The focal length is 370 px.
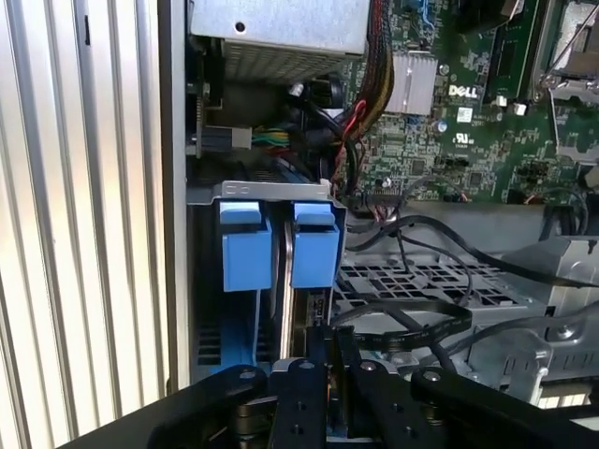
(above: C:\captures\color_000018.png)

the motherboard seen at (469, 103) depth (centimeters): 30
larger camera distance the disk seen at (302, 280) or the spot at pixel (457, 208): spot at pixel (457, 208)
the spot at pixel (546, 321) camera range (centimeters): 23
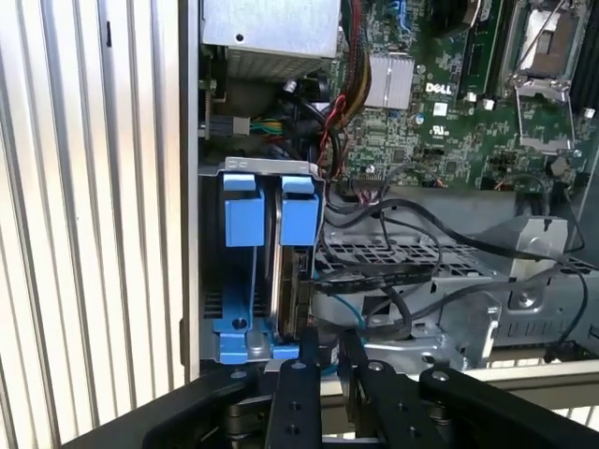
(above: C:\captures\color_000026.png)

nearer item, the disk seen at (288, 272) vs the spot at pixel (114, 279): disk seen at (288, 272)
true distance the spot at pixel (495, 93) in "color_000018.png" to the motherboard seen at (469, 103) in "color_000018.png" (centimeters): 2
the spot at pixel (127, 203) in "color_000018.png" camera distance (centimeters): 30
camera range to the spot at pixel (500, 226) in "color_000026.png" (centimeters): 33
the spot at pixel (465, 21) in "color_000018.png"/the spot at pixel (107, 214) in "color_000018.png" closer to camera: spot at pixel (465, 21) in "color_000018.png"
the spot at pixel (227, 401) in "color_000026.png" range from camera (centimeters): 9
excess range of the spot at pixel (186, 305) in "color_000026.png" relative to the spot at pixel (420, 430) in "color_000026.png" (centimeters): 12
